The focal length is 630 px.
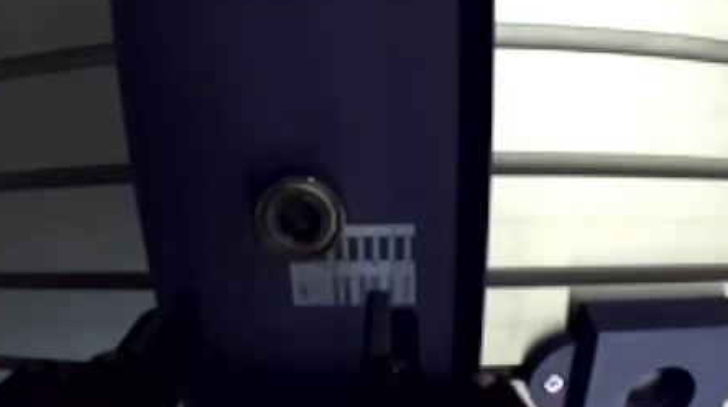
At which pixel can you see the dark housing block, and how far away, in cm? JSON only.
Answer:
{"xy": [658, 376], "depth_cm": 26.7}

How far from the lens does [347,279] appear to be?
0.829ft

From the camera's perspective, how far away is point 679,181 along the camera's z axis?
237mm

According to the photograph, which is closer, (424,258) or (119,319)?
(424,258)

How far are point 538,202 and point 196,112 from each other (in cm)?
13.7

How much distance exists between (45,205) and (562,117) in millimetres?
219

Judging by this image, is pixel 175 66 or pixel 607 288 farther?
pixel 607 288

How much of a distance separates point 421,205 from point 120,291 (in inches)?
5.44

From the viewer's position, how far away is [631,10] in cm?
21.3

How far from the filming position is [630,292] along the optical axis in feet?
0.844

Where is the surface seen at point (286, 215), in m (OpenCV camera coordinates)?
(-0.030, 0.005, 0.241)

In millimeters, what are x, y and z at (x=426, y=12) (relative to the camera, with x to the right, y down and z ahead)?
(21, -67, 214)

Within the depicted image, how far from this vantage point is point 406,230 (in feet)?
0.801

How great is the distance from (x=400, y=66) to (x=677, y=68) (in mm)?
109

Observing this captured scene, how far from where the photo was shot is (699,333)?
23.6 cm

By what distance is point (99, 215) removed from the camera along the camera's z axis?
0.254m

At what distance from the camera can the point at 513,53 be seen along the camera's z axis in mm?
223

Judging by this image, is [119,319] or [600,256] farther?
[119,319]
